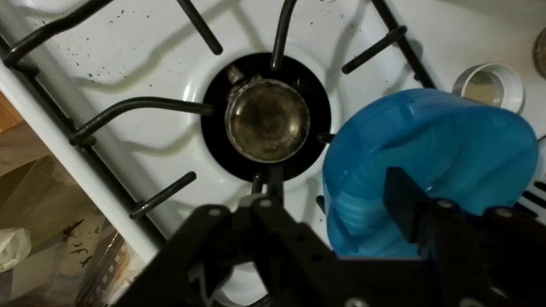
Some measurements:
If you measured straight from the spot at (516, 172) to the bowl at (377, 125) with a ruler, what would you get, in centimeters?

9.6

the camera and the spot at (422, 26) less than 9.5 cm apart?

No

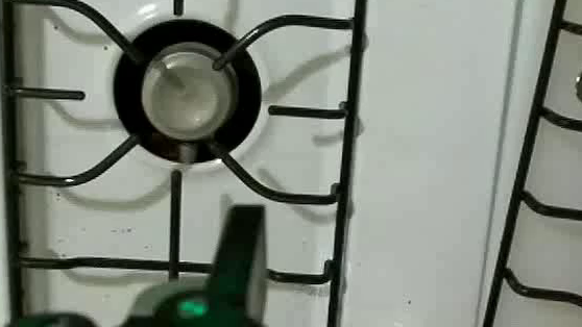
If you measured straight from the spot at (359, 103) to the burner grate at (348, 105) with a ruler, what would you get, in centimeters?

0.7

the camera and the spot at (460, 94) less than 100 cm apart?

Yes

